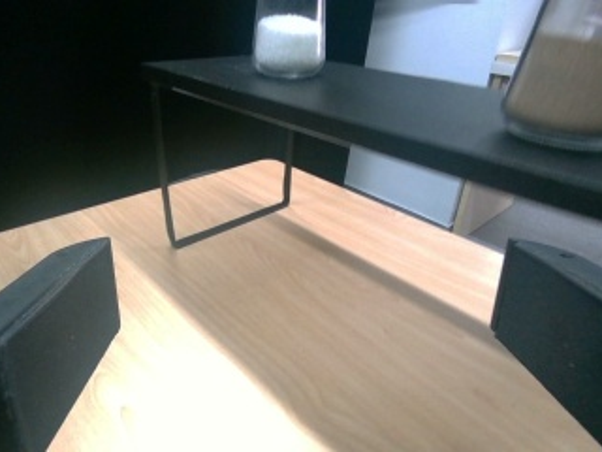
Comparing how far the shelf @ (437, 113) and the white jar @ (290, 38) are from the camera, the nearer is the shelf.
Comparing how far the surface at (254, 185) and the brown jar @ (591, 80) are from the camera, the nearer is the brown jar @ (591, 80).
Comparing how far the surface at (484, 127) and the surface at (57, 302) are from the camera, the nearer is the surface at (57, 302).
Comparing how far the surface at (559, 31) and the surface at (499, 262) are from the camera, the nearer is the surface at (559, 31).
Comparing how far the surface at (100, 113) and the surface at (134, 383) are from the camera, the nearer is the surface at (134, 383).
